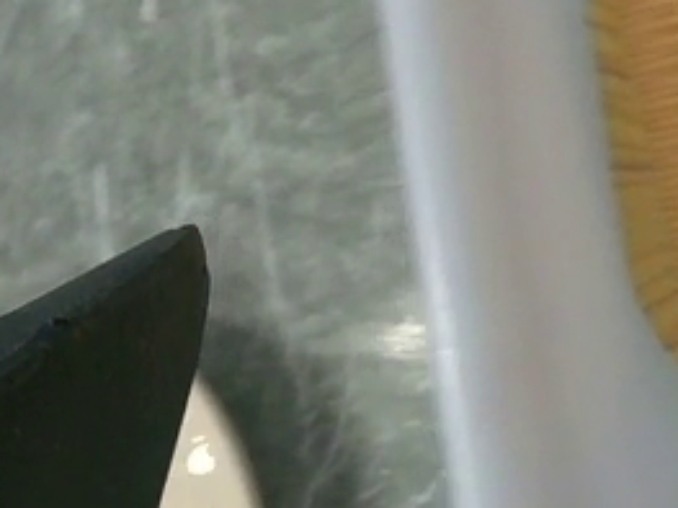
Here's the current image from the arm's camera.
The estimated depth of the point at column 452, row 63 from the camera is 28.5 cm.
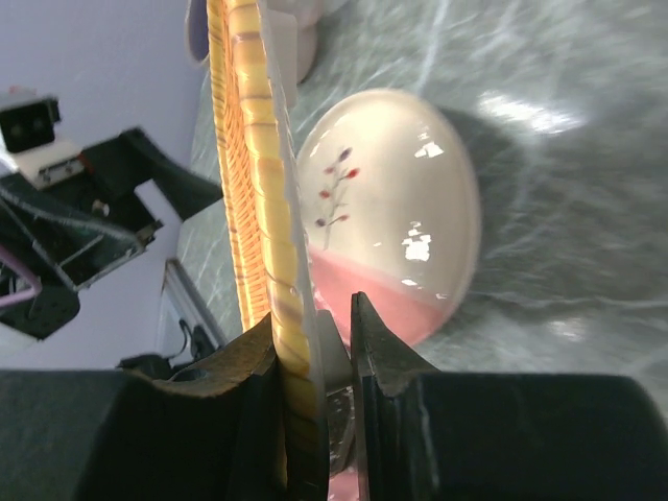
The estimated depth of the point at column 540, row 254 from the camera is 27.7 cm.
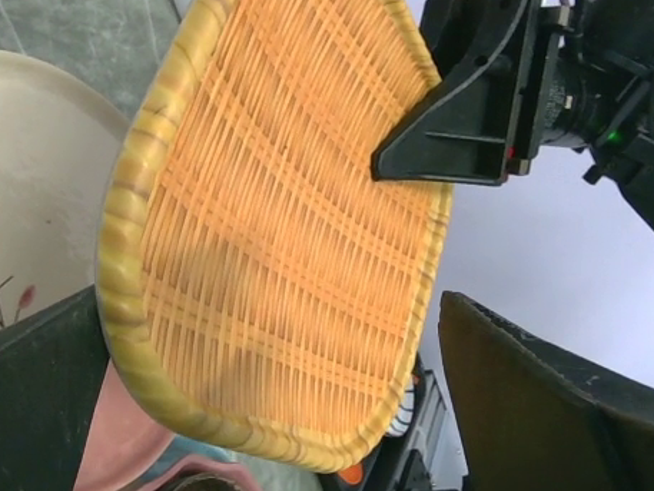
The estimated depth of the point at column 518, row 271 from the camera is 83.0 cm.
